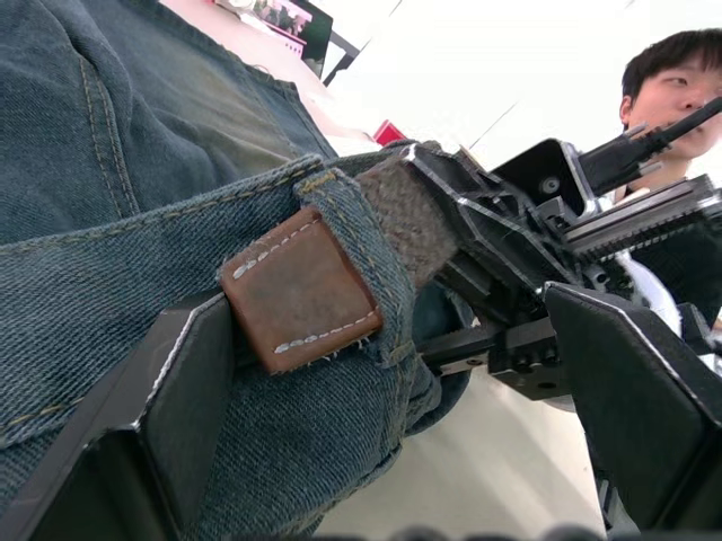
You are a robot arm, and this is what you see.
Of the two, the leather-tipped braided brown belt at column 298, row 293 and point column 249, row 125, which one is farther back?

point column 249, row 125

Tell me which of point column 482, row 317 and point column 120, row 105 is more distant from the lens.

point column 120, row 105

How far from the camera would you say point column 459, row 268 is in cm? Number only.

13.2

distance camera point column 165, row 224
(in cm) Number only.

10.3

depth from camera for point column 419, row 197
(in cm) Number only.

11.5

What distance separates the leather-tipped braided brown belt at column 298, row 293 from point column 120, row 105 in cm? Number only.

15.6

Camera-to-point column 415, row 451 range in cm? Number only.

18.6

